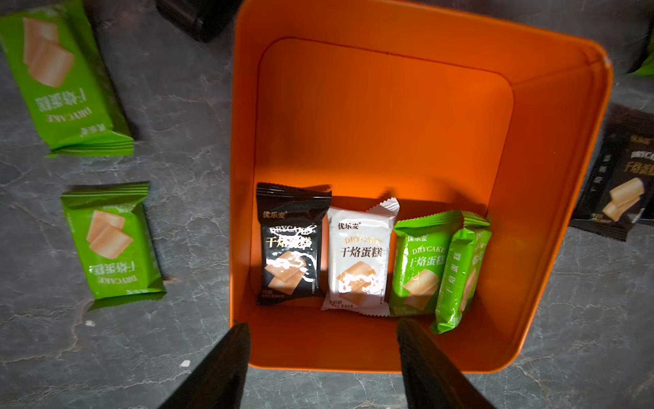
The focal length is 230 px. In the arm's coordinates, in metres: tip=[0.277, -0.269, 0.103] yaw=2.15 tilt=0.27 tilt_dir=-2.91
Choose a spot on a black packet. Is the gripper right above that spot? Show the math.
Black packet: at (291, 209)
Where the gripper would land: (315, 254)
Error right in the image ≈ -0.016 m
Error up in the image ≈ 0.032 m
Image right, in the arm's axes = (cos(yaw), sin(yaw)) = (cos(2.15), sin(2.15)) = (-0.547, 0.837)
Image up, in the arm's axes = (-sin(yaw), cos(yaw)) = (-0.837, -0.547)
Move = error right × image right + error up × image up = -0.016 × (-0.547, 0.837) + 0.032 × (-0.837, -0.547) = (-0.018, -0.031) m
Goal = tip + move = (0.277, -0.269) + (-0.018, -0.031) = (0.259, -0.300) m
Distance to move = √((-0.018)² + (-0.031)²) = 0.036 m
Lined up (within 0.02 m)? 0.036 ≥ 0.02, so no
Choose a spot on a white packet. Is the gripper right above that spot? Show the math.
White packet: at (359, 230)
Where the gripper would land: (315, 254)
Error right in the image ≈ 0.033 m
Error up in the image ≈ 0.016 m
Image right, in the arm's axes = (cos(yaw), sin(yaw)) = (cos(2.15), sin(2.15)) = (-0.547, 0.837)
Image up, in the arm's axes = (-sin(yaw), cos(yaw)) = (-0.837, -0.547)
Move = error right × image right + error up × image up = 0.033 × (-0.547, 0.837) + 0.016 × (-0.837, -0.547) = (-0.031, 0.019) m
Goal = tip + move = (0.277, -0.269) + (-0.031, 0.019) = (0.246, -0.250) m
Distance to move = √((-0.031)² + 0.019²) = 0.036 m
Lined up (within 0.02 m)? 0.036 ≥ 0.02, so no
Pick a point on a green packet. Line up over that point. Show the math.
Green packet: at (471, 239)
Where the gripper would land: (315, 254)
Error right in the image ≈ 0.102 m
Error up in the image ≈ 0.014 m
Image right, in the arm's axes = (cos(yaw), sin(yaw)) = (cos(2.15), sin(2.15)) = (-0.547, 0.837)
Image up, in the arm's axes = (-sin(yaw), cos(yaw)) = (-0.837, -0.547)
Move = error right × image right + error up × image up = 0.102 × (-0.547, 0.837) + 0.014 × (-0.837, -0.547) = (-0.068, 0.078) m
Goal = tip + move = (0.277, -0.269) + (-0.068, 0.078) = (0.209, -0.191) m
Distance to move = √((-0.068)² + 0.078²) = 0.103 m
Lined up to begin with (within 0.02 m)? 0.103 ≥ 0.02, so no
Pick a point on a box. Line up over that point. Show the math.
Box: at (446, 108)
Where the gripper would land: (315, 254)
Error right in the image ≈ 0.097 m
Error up in the image ≈ 0.095 m
Image right, in the arm's axes = (cos(yaw), sin(yaw)) = (cos(2.15), sin(2.15)) = (-0.547, 0.837)
Image up, in the arm's axes = (-sin(yaw), cos(yaw)) = (-0.837, -0.547)
Move = error right × image right + error up × image up = 0.097 × (-0.547, 0.837) + 0.095 × (-0.837, -0.547) = (-0.133, 0.029) m
Goal = tip + move = (0.277, -0.269) + (-0.133, 0.029) = (0.144, -0.240) m
Distance to move = √((-0.133)² + 0.029²) = 0.136 m
Lined up to begin with (within 0.02 m)? 0.136 ≥ 0.02, so no
